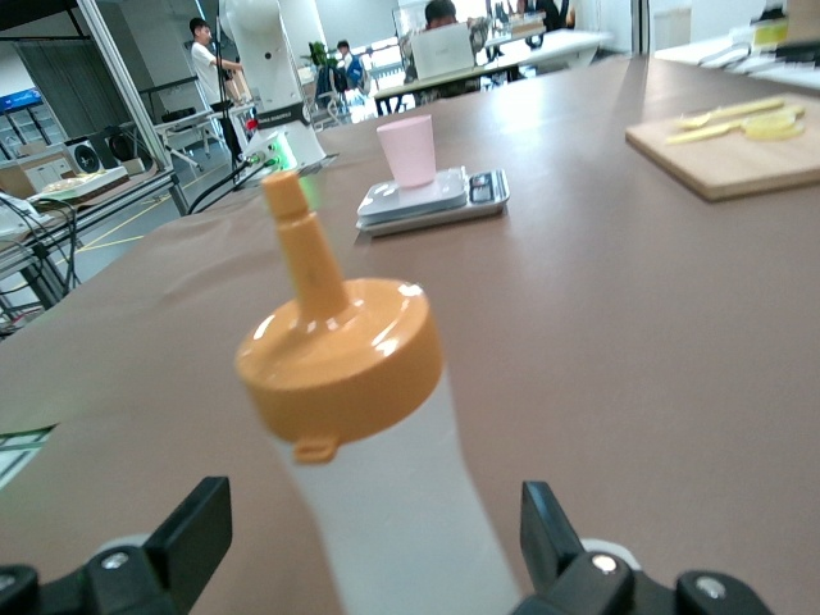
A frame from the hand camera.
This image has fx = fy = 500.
<question>In this image, is the bottle at (342,372) less than 0.09 meters from the tips of the fingers?
[A] No
[B] Yes</question>
<answer>B</answer>
